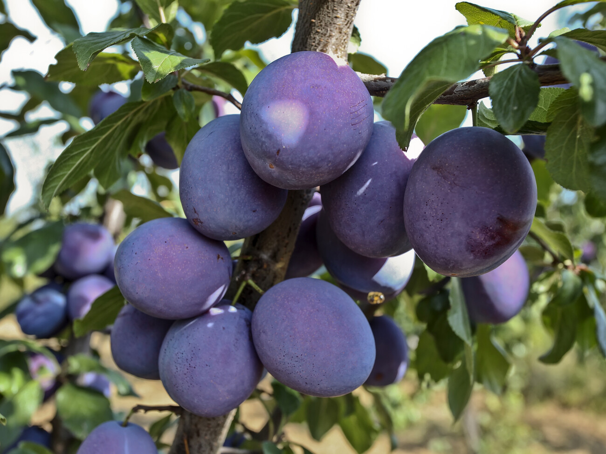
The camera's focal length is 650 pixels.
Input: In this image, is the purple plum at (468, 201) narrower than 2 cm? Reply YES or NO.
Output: NO.
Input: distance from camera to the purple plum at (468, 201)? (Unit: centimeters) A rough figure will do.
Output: Roughly 22 cm.
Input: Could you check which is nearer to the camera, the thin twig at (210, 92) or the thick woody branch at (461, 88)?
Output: The thick woody branch.
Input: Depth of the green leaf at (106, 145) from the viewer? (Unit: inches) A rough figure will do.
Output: Roughly 11 in.
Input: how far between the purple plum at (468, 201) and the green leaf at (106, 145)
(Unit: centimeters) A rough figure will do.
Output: Roughly 16 cm.
